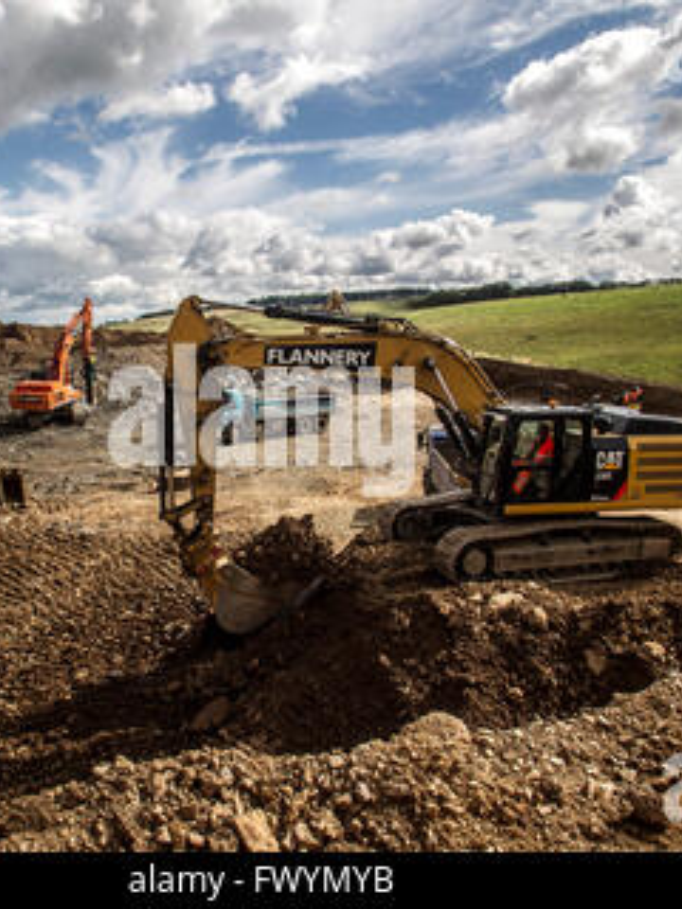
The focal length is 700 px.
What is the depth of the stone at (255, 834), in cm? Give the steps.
Endpoints: (245, 812), (263, 852)
True size ≈ 29.2 cm
Apparent size = √((263 - 245)² + (852 - 812)²) = 44 px
Depth = focal length × true size / apparent size = 700 × 29.2 / 44 = 464.5 cm
